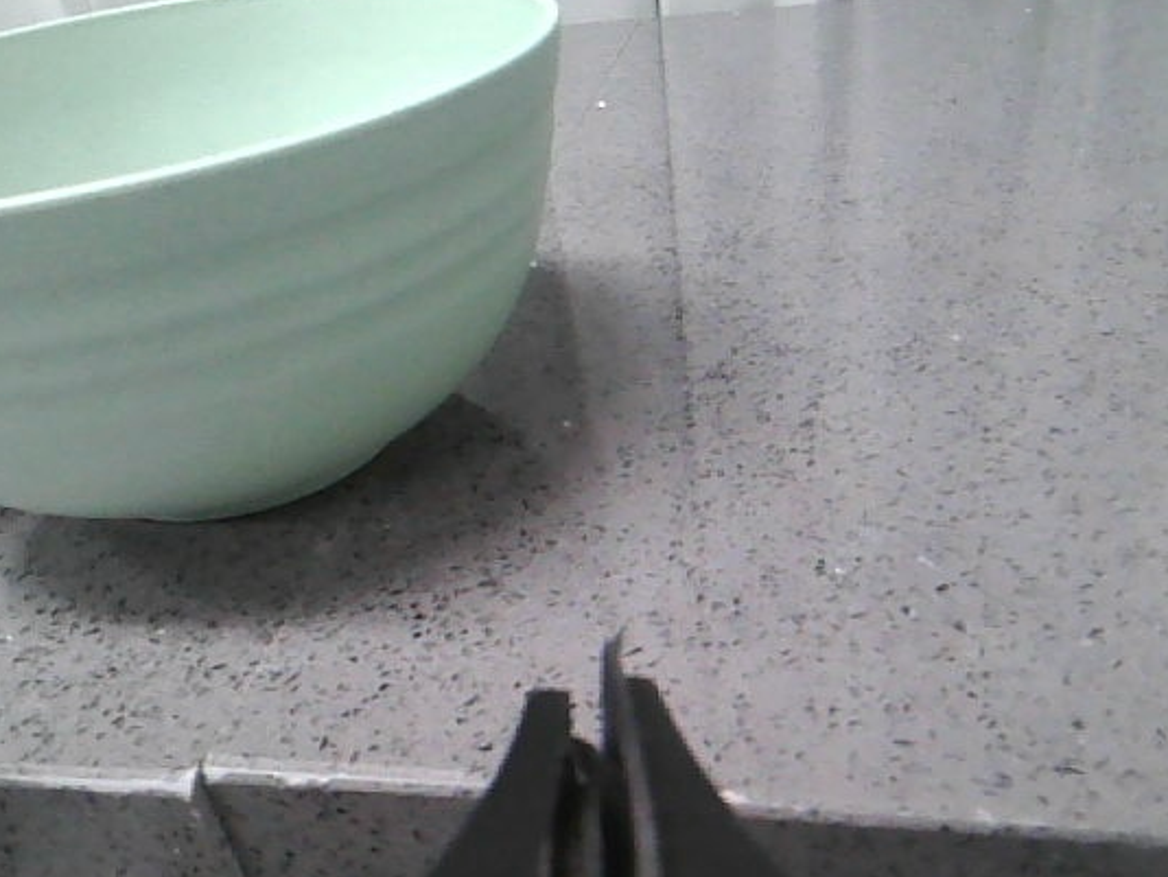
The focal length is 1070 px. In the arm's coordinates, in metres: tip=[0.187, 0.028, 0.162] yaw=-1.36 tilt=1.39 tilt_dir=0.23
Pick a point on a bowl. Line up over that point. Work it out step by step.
Bowl: at (204, 237)
Going straight down, the gripper lands: below the picture
Gap right in the picture ≈ -0.059 m
Gap up in the picture ≈ 0.088 m
Picture right, in the arm's axes = (cos(yaw), sin(yaw)) = (cos(-1.36), sin(-1.36)) = (0.209, -0.978)
Picture up, in the arm's axes = (-sin(yaw), cos(yaw)) = (0.978, 0.209)
Move = gap right × picture right + gap up × picture up = -0.059 × (0.209, -0.978) + 0.088 × (0.978, 0.209) = (0.074, 0.076) m
Goal = tip + move = (0.187, 0.028) + (0.074, 0.076) = (0.261, 0.104) m
Distance to move = √(0.074² + 0.076²) = 0.106 m
Lined up before the move (within 0.02 m)? 0.106 ≥ 0.02, so no
